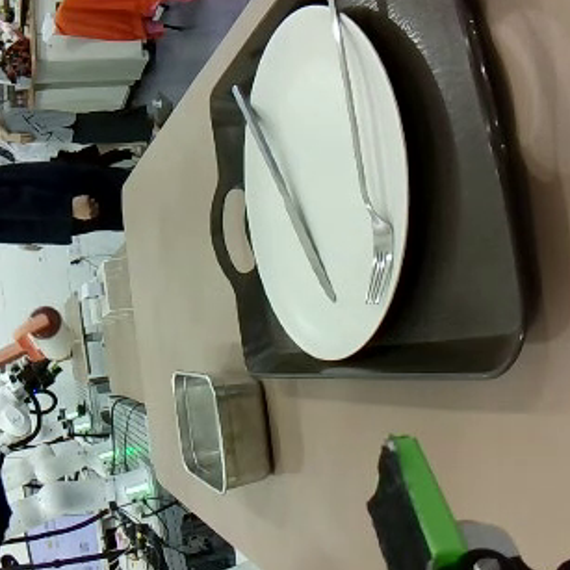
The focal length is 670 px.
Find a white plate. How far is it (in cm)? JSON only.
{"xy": [297, 97], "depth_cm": 51.1}
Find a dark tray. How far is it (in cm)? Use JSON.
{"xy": [453, 322], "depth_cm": 37.6}
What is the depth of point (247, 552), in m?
0.784
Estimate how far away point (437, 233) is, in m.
0.385
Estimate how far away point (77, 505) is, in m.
2.247
